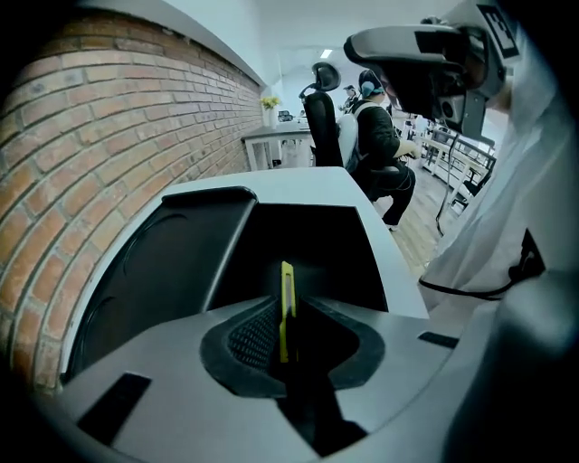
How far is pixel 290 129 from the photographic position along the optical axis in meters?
1.133

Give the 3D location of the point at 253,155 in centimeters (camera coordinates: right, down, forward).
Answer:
(-38.0, -75.6, 126.1)

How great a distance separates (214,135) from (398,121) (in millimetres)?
2649

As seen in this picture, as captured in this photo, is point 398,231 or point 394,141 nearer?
point 394,141

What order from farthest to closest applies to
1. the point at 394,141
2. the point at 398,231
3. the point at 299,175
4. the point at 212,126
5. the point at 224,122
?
1. the point at 398,231
2. the point at 224,122
3. the point at 212,126
4. the point at 394,141
5. the point at 299,175

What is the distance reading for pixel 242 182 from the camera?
33.9 cm

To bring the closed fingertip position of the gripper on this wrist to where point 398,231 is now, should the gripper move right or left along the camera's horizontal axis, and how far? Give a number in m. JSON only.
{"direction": "right", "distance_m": 0.971}

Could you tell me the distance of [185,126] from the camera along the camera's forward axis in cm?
44.2

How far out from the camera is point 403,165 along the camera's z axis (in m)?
0.680

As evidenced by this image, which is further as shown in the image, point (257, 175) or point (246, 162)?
point (246, 162)

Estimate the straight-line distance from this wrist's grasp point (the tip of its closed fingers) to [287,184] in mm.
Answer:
247

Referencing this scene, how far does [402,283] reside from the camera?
12.8 centimetres

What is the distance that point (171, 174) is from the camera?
1.356ft

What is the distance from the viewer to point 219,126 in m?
0.732

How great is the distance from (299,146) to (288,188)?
121.06 inches

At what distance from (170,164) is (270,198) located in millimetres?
494

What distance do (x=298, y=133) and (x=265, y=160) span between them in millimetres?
1141

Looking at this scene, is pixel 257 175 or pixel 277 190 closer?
pixel 277 190

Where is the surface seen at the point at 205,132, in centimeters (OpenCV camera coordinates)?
(-48.4, -55.5, 60.0)

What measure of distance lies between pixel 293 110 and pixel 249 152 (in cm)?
347.4

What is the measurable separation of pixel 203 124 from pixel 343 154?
84.8 cm

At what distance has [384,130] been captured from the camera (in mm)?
552

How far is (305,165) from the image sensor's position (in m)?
2.406

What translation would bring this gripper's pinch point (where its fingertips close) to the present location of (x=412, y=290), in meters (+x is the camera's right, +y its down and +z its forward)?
(0.135, 0.018, 0.010)

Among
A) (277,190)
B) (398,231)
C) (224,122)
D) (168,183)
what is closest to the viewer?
(277,190)

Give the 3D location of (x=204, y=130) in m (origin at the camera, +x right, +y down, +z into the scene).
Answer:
(-0.486, -0.556, 0.582)
